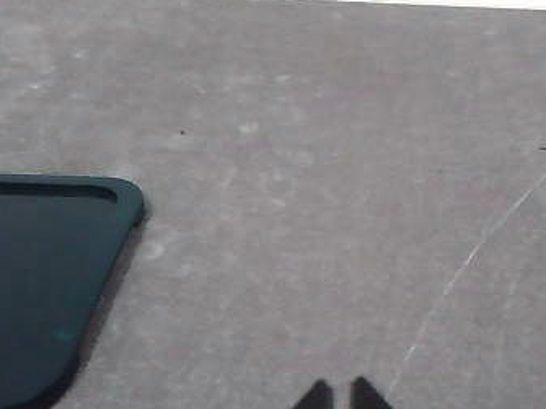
> Compute the depth of the surface at <230, 178> in camera coordinates.
About 0.415 m
> Distance between the surface at <476, 59> and the surface at <224, 175> please
About 0.269 m
> In terms of distance from the camera, by what margin does the surface at <476, 59> exceed the surface at <537, 360>?
About 0.291 m
> Of the surface at <33, 308> and the surface at <12, 35>, which has the smaller depth?
The surface at <33, 308>
